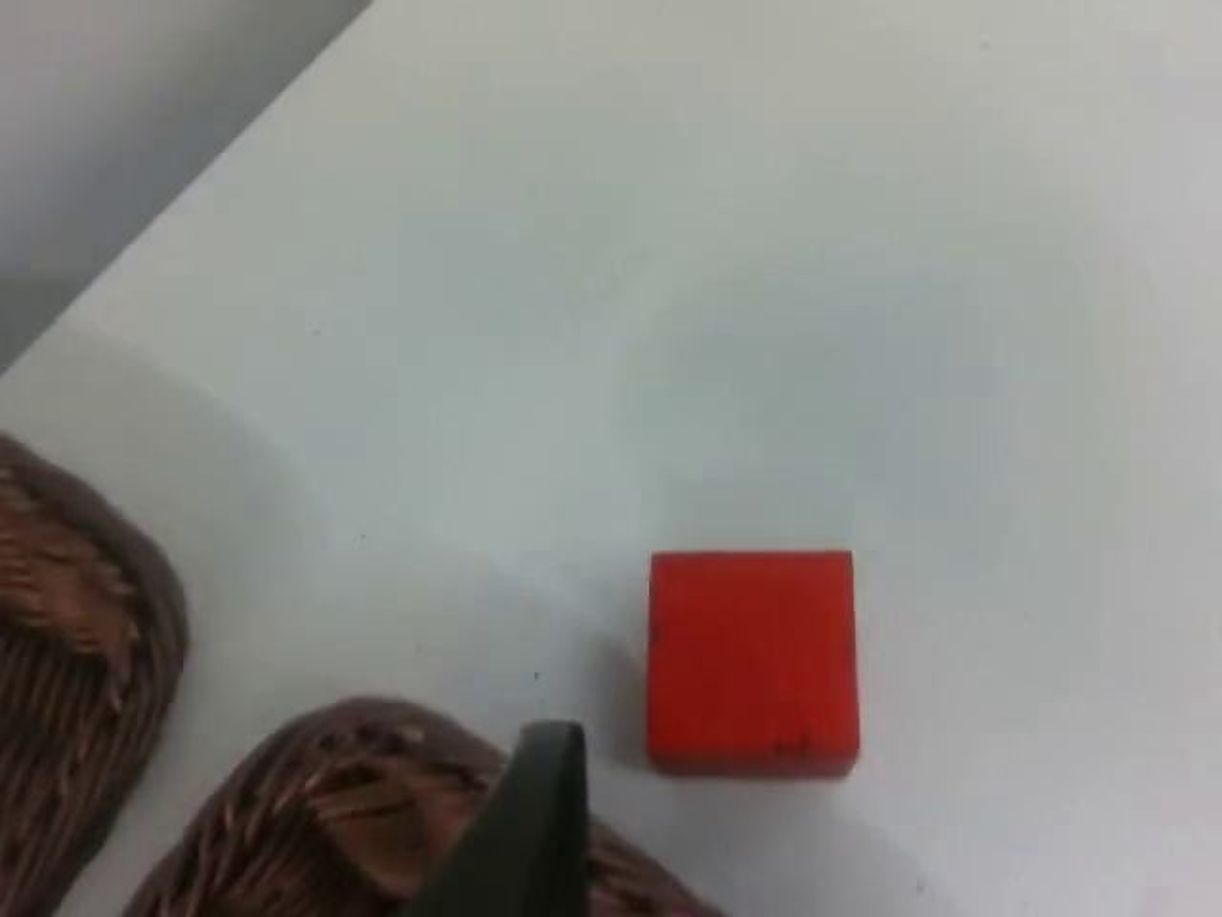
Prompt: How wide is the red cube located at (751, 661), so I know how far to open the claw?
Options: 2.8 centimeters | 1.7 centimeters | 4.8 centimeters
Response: 4.8 centimeters

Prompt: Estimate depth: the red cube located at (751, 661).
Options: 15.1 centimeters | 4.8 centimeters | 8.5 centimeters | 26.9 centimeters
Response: 26.9 centimeters

